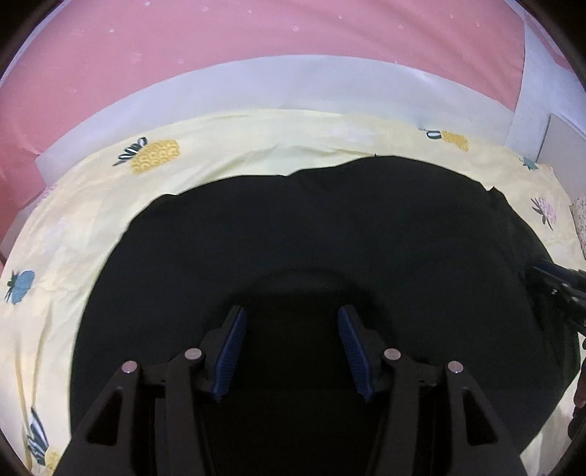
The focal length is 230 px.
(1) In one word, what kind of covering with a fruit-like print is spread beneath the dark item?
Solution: Sheet
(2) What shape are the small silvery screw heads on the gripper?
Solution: Round
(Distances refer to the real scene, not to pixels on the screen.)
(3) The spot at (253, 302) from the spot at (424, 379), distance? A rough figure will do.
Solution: ~4 inches
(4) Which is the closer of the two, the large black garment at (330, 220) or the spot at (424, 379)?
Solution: That's the spot at (424, 379).
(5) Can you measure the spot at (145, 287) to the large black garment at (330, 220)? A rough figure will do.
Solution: I'd say 6 inches.
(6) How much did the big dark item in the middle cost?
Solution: The photo can't show what it cost.
